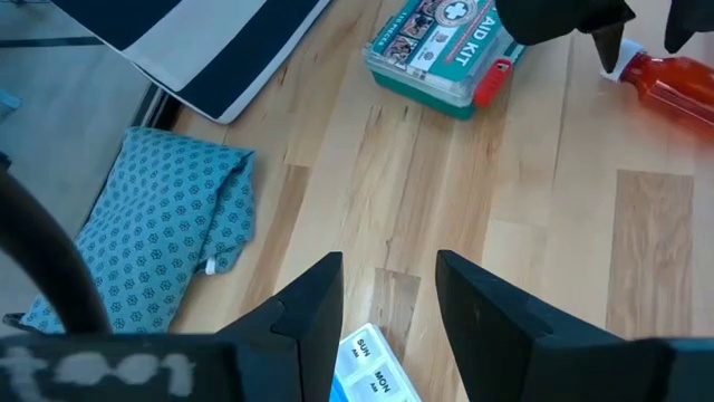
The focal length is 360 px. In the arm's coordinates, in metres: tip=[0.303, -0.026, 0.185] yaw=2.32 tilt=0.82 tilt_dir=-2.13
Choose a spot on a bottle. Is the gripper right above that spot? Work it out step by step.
Bottle: pixel (673, 82)
Going straight down, the gripper lands at: (443, 330)
Gap right in the image ≈ 0.189 m
Gap up in the image ≈ 0.165 m
Image right, in the arm's axes = (cos(yaw), sin(yaw)) = (cos(2.32), sin(2.32)) = (-0.681, 0.732)
Image up, in the arm's axes = (-sin(yaw), cos(yaw)) = (-0.732, -0.681)
Move = gap right × image right + gap up × image up = 0.189 × (-0.681, 0.732) + 0.165 × (-0.732, -0.681) = (-0.249, 0.026) m
Goal = tip + move = (0.303, -0.026) + (-0.249, 0.026) = (0.054, 0.000) m
Distance to move = √((-0.249)² + 0.026²) = 0.250 m
Lined up (within 0.02 m)? 0.250 ≥ 0.02, so no
